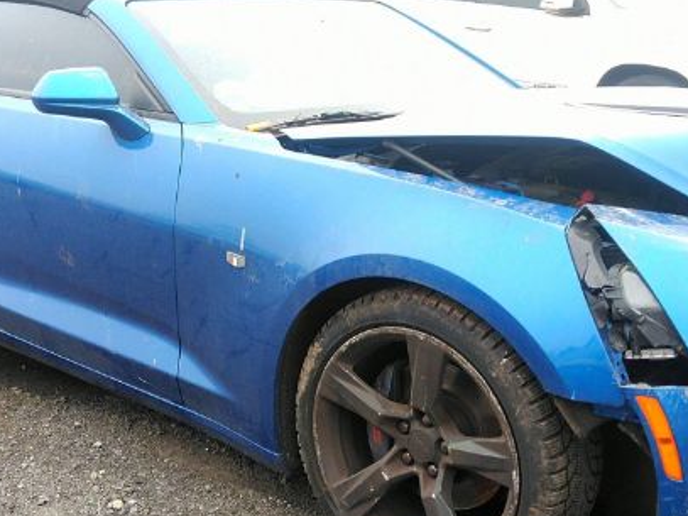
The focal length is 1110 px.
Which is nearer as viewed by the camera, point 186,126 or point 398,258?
point 398,258

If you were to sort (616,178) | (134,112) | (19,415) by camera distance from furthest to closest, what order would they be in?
(19,415) > (134,112) > (616,178)

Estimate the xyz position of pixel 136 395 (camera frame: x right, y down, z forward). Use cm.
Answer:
(-63, 42, 339)

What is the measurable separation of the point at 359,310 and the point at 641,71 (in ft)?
17.8

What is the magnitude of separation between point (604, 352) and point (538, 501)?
39 centimetres

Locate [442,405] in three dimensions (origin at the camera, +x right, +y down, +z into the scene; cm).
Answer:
(23, 35, 262)

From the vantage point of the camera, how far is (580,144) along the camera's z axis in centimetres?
253

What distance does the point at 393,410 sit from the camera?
2.68 metres

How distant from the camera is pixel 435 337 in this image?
2.55m

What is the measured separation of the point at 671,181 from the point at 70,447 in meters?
2.12

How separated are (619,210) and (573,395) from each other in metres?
0.49

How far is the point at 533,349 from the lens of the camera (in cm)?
236

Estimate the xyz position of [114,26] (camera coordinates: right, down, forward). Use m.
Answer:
(-0.70, -0.71, 3.42)

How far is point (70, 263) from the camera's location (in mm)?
3407

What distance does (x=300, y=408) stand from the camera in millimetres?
2869

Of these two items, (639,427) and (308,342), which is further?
(308,342)

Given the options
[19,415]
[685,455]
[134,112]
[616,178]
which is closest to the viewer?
[685,455]

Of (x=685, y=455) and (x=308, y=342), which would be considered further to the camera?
(x=308, y=342)

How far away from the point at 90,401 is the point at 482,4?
5082mm

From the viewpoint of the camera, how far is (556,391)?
2.34 meters

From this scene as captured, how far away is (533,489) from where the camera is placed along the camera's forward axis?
8.02 ft

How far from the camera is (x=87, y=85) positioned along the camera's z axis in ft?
10.2
